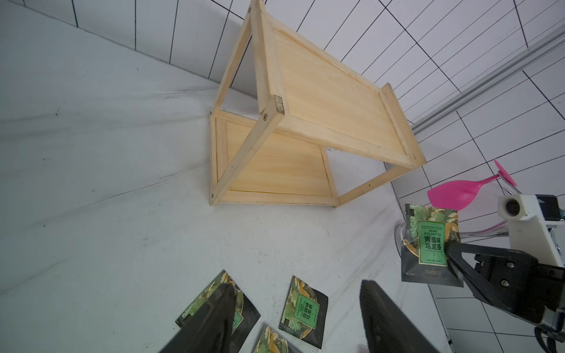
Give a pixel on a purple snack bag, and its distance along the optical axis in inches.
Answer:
no purple snack bag visible
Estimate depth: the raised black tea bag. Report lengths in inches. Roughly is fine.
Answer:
9 inches
